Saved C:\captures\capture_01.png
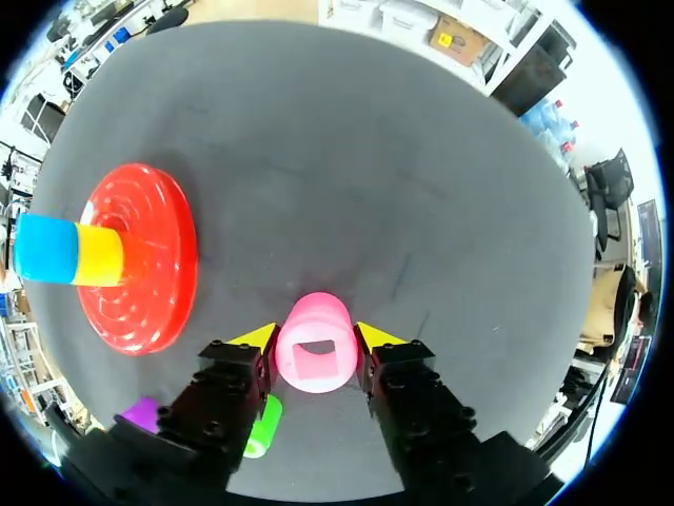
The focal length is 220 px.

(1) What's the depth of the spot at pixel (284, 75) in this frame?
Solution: 16.7 cm
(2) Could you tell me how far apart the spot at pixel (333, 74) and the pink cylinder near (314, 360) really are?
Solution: 22.9 cm
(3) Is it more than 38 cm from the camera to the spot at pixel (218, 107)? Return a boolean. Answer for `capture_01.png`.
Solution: False
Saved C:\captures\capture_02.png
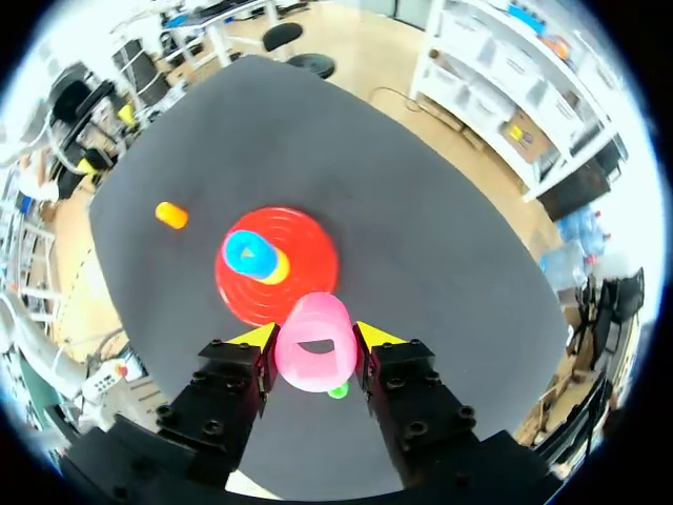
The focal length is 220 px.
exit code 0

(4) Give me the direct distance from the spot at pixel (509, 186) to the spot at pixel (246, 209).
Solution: 162.1 cm
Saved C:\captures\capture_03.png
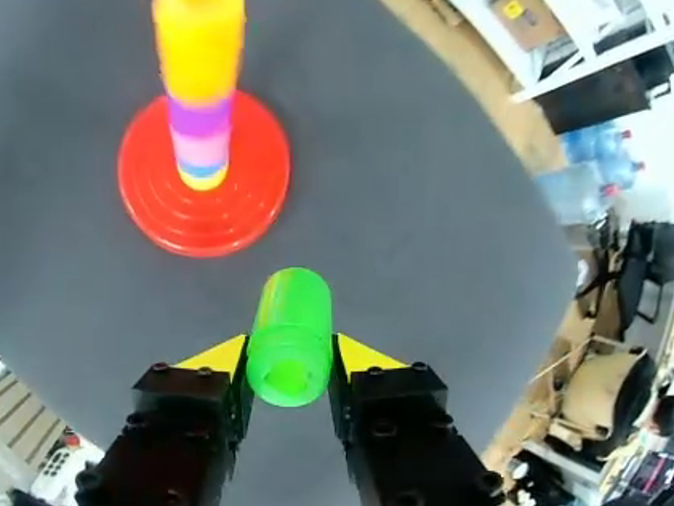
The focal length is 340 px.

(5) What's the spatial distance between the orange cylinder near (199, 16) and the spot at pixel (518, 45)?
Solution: 174.1 cm
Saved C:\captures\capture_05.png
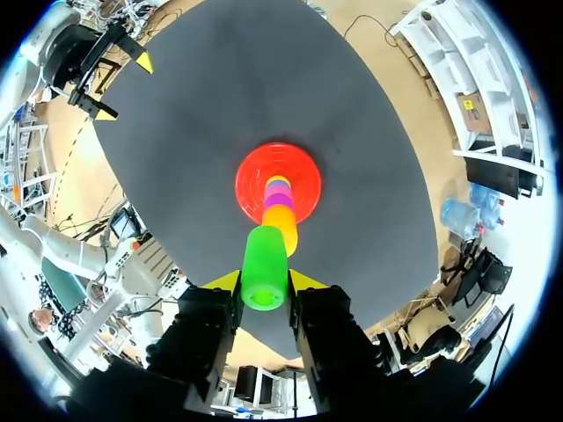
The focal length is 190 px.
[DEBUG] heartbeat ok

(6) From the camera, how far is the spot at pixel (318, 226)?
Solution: 40.0 cm
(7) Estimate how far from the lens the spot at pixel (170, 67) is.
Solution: 30.5 cm
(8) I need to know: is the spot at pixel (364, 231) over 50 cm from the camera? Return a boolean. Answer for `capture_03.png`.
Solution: False
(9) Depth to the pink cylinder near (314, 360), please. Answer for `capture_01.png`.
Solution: 9.1 cm
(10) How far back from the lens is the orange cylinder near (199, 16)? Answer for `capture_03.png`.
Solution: 8.5 cm
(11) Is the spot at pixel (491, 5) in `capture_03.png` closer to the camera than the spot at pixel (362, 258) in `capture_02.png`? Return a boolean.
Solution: False
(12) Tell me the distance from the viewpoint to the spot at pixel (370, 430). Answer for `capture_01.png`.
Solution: 13.8 cm
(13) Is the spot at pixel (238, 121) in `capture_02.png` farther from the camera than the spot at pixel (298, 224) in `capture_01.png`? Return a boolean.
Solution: True
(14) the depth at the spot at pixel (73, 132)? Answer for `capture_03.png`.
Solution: 25.7 cm
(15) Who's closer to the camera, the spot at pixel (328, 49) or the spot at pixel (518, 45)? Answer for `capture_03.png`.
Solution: The spot at pixel (328, 49)
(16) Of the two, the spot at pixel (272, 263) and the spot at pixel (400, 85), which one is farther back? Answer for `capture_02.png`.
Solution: The spot at pixel (400, 85)
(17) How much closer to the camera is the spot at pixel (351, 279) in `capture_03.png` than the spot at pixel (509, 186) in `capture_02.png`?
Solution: 71.1 cm
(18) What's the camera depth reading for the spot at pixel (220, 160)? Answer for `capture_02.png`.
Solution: 35.8 cm
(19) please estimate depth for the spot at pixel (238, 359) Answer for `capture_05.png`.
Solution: 152.9 cm
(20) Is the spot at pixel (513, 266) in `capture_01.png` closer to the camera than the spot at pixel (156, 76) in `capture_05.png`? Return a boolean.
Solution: True
